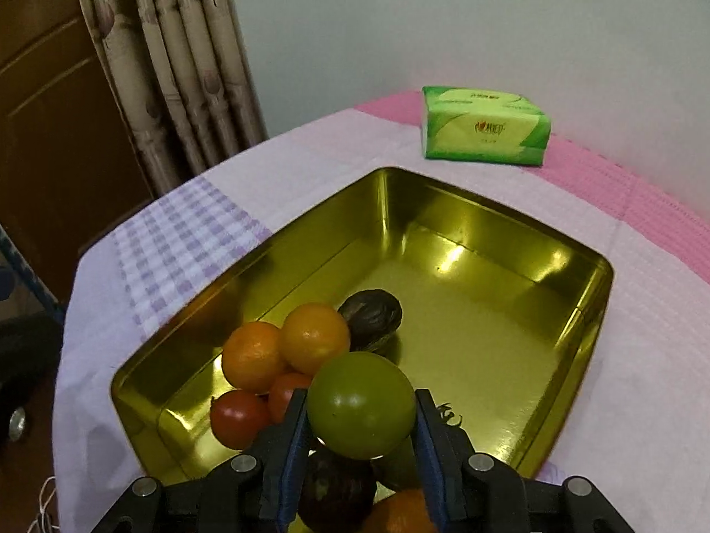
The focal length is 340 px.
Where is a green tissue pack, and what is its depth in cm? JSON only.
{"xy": [468, 124], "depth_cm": 29.0}
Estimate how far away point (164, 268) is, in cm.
26.3
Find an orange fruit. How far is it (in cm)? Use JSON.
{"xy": [315, 333], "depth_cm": 15.1}
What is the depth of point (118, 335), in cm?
22.1
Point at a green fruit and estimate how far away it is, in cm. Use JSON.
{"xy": [361, 398], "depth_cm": 10.1}
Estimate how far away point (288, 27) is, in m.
0.601
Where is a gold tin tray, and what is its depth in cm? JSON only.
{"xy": [504, 301], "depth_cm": 20.3}
